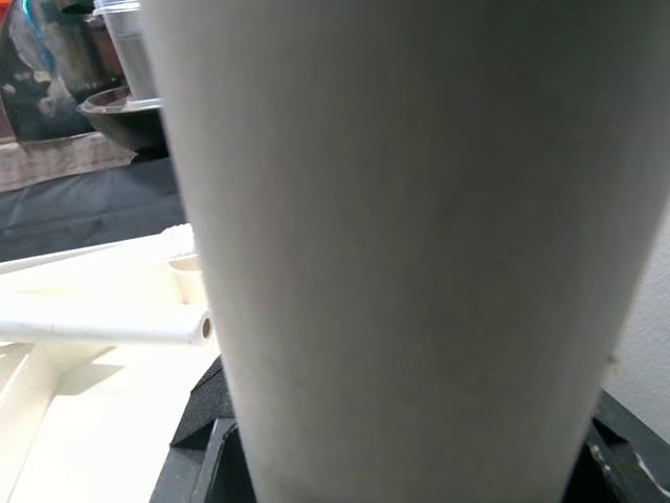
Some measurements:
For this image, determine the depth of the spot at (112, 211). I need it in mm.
602
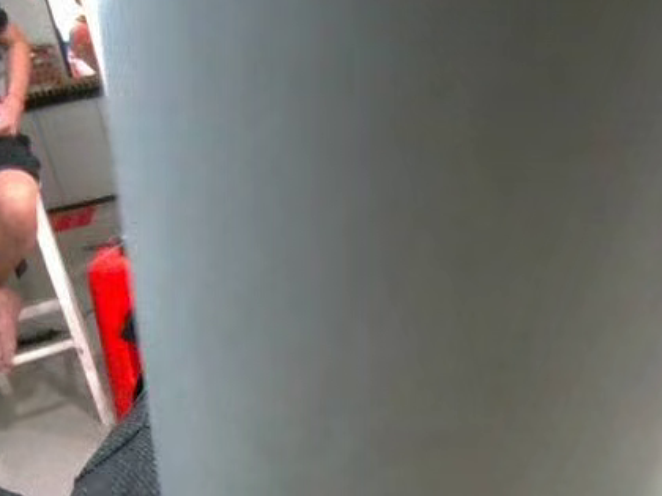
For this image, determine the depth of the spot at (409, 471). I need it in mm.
52
